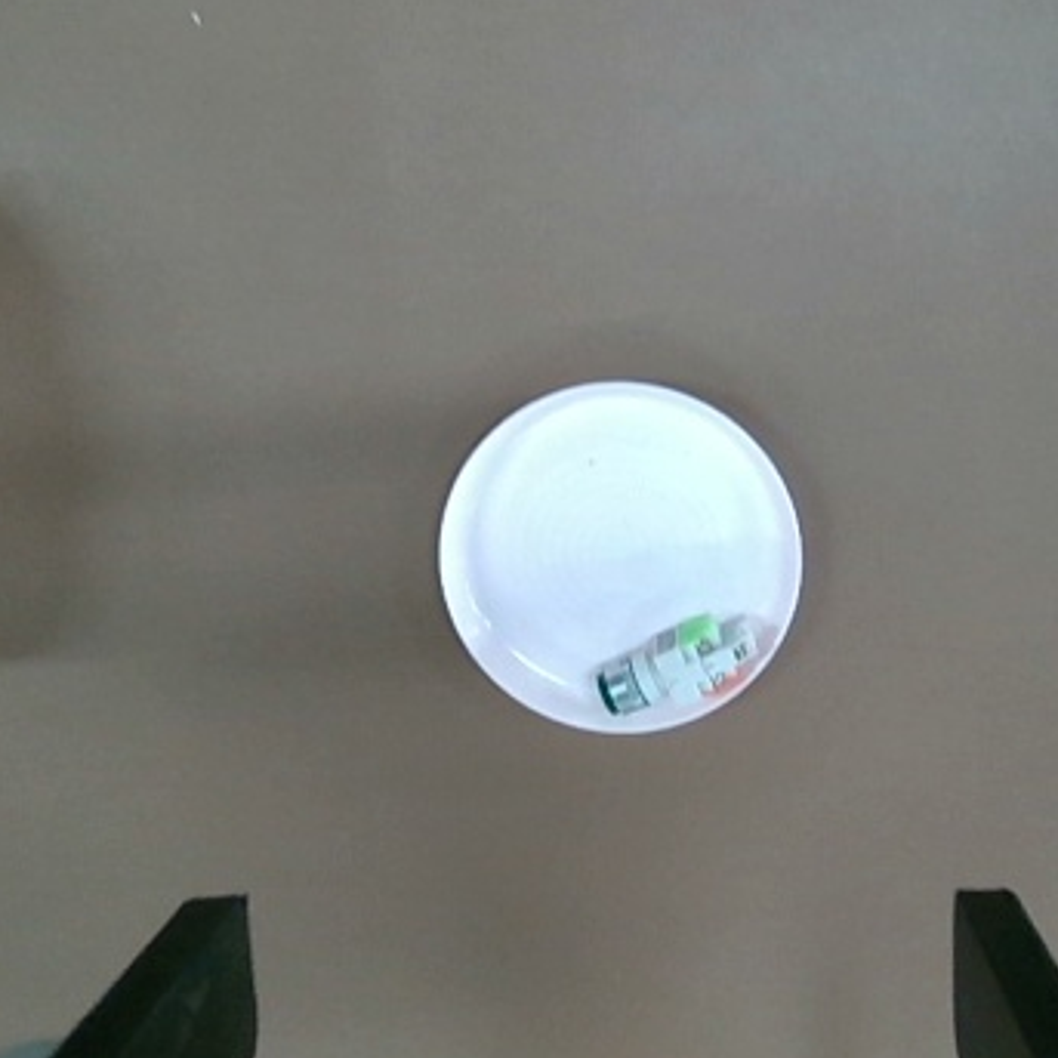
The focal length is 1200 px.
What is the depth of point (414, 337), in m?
0.602
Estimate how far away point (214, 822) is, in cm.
66.0
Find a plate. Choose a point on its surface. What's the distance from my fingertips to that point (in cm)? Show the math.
Where the fingertips would meet: at (603, 914), depth ≈ 16.4 cm
Plate: at (618, 513), depth ≈ 61.7 cm
Ahead = object depth − fingertip depth = 61.7 − 16.4 = 45.3 cm
Right of the fingertips ≈ -2.2 cm
Down from the fingertips ≈ -4.2 cm
Distance = √(ahead² + right² + down²) = √(45.3² + (-2.2)² + (-4.2)²) = 45.5 cm
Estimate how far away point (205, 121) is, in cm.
58.1
